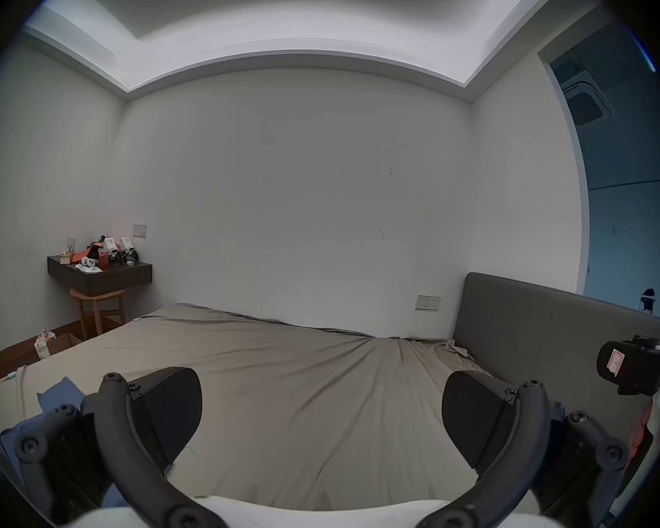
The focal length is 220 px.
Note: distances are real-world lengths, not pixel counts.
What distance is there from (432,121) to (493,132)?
455 mm

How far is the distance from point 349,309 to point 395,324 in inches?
12.96

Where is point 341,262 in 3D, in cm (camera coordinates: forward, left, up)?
(131.0, -7.2, 0.7)

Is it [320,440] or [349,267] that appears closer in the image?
[320,440]

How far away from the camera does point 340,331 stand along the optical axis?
1337 millimetres

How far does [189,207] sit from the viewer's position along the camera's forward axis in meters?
1.259

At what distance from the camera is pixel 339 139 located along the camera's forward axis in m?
1.241

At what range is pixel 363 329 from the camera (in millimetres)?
1349

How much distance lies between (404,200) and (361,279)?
570mm

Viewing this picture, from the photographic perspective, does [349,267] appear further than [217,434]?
Yes

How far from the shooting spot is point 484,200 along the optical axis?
120.4 centimetres

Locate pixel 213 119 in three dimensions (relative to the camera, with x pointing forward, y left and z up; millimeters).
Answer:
(1199, 843, 1064)

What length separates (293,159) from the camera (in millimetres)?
1249

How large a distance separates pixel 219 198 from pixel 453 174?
1.588 meters

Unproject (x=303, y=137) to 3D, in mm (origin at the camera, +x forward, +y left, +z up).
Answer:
(1236, 166, 814)

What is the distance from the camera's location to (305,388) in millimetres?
718

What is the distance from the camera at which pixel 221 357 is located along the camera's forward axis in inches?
31.49

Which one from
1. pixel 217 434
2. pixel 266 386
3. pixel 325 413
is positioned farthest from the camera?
pixel 266 386

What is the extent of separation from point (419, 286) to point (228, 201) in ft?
4.453

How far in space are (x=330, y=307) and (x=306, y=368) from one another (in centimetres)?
51.3

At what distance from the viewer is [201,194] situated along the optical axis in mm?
1253

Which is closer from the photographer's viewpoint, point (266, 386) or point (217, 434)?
point (217, 434)

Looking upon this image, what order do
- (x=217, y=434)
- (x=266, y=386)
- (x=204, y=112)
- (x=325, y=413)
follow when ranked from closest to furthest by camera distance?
(x=217, y=434), (x=325, y=413), (x=266, y=386), (x=204, y=112)
